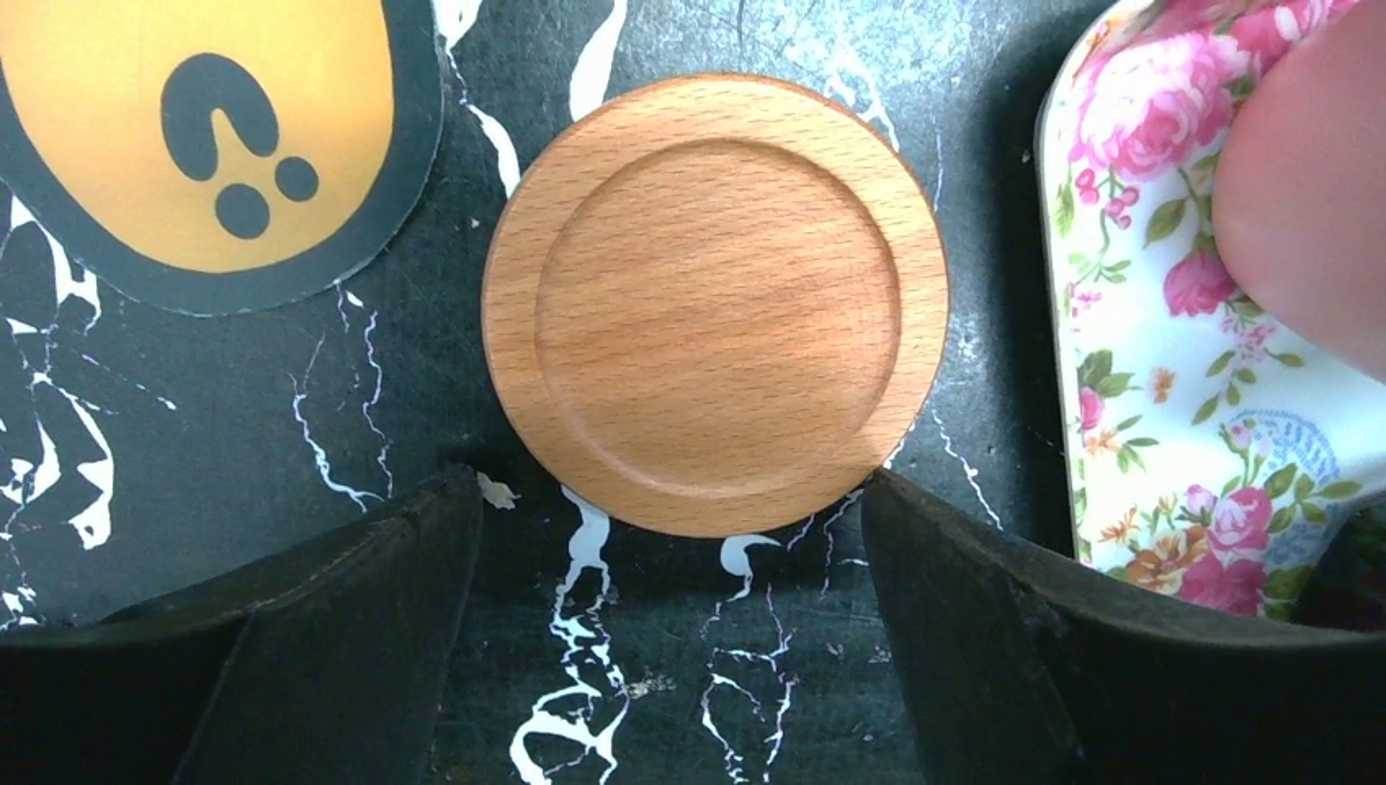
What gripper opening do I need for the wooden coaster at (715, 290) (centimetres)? About 9 centimetres, judging by the image.
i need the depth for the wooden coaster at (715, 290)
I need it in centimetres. Looks like 13 centimetres.
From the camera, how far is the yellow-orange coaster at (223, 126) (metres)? Looks like 0.13 metres.
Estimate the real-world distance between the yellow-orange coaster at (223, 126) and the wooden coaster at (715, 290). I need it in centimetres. Just about 9 centimetres.
